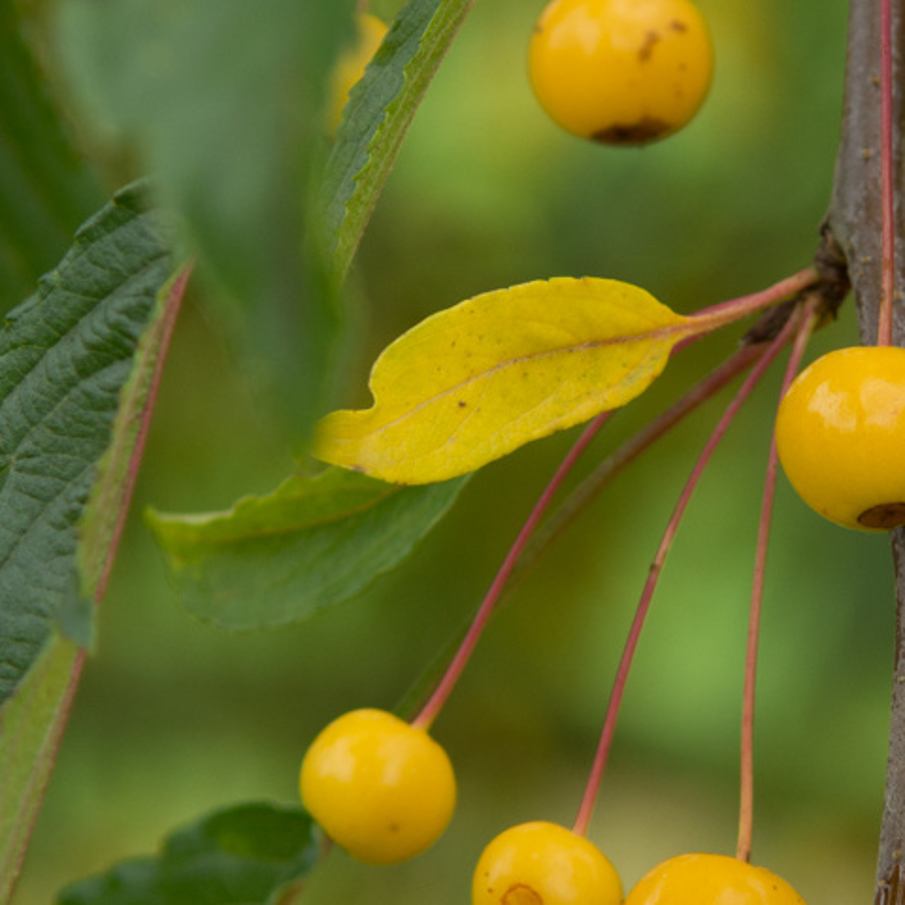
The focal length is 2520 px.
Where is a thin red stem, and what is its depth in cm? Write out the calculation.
Location: (645, 596)
Edges: (574, 830), (743, 374)
Size in the image = sqrt((743 - 574)^2 + (830 - 374)^2) = 486 px
Actual size: about 2.8 cm
Distance from the camera = focal length * actual size / size in the image = 2520 * 2.8 / 486 = 14.5 cm
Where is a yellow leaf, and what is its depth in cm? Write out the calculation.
Location: (502, 378)
Edges: (313, 453), (709, 325)
Size in the image = sqrt((709 - 313)^2 + (453 - 325)^2) = 416 px
Actual size: about 2.2 cm
Distance from the camera = focal length * actual size / size in the image = 2520 * 2.2 / 416 = 13.3 cm
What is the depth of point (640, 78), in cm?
14.5
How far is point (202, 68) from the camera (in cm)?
9.5
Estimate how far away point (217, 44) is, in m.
0.096
